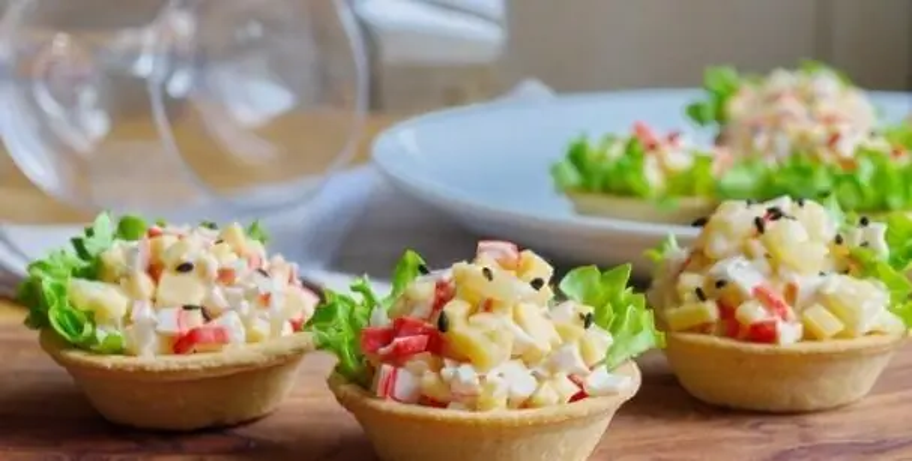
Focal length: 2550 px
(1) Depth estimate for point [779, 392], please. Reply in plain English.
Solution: In camera coordinates, point [779, 392] has a depth of 56.8 cm.
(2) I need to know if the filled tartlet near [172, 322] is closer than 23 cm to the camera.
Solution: Nope.
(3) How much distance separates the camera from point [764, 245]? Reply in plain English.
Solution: The camera is separated from point [764, 245] by 57.7 cm.
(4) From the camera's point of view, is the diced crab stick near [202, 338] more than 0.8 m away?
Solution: Nope.
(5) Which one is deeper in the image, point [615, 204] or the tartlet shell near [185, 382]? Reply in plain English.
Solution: In terms of distance to the camera, between the tartlet shell near [185, 382] and point [615, 204] the larger belongs to point [615, 204].
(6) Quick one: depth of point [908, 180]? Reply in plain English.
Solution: Point [908, 180] sits 71.6 cm from the camera.
